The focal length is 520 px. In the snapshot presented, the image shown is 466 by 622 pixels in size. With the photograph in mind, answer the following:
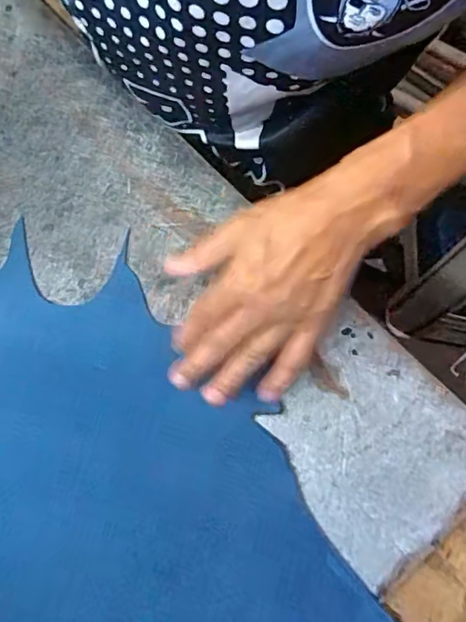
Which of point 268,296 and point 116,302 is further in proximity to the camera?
point 116,302

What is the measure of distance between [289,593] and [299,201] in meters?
0.241

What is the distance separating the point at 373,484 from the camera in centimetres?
37.1

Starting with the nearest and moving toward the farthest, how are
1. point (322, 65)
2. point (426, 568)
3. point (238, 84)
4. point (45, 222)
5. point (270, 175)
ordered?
point (322, 65)
point (238, 84)
point (426, 568)
point (45, 222)
point (270, 175)

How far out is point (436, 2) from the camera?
22.1cm

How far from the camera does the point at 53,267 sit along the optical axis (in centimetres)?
40.1

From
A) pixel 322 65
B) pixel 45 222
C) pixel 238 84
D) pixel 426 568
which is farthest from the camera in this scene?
pixel 45 222

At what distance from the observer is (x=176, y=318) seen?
1.296 feet

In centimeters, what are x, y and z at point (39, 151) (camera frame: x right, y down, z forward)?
(-16.9, -13.9, 42.4)

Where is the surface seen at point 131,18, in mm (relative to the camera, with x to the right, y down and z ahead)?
(-64, -184, 300)

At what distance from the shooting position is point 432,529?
1.190ft

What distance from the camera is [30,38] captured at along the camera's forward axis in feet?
1.466

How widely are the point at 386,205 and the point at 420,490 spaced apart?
187mm

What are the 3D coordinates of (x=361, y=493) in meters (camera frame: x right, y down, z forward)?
(0.081, 0.114, 0.370)

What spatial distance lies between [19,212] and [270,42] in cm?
25.1

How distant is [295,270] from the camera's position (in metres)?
0.323

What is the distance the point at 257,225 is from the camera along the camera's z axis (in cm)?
33.3

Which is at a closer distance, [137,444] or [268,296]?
[268,296]

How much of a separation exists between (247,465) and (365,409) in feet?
0.294

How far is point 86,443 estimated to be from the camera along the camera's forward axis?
37.7 centimetres

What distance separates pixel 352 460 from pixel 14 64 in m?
0.436

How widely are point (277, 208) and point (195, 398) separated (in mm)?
146
